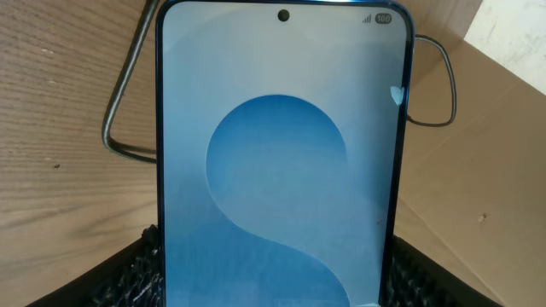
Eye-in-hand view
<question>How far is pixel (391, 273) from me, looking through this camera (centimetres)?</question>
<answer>That's 9 centimetres.</answer>
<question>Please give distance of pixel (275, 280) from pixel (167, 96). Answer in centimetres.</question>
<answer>Around 7 centimetres.</answer>
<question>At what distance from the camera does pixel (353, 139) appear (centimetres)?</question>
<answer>That's 8 centimetres.</answer>
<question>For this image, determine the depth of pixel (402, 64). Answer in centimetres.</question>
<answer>Pixel (402, 64) sits about 8 centimetres away.</answer>
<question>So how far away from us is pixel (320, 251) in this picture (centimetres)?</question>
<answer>Somewhere near 9 centimetres.</answer>
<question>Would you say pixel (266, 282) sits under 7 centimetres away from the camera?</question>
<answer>Nope</answer>
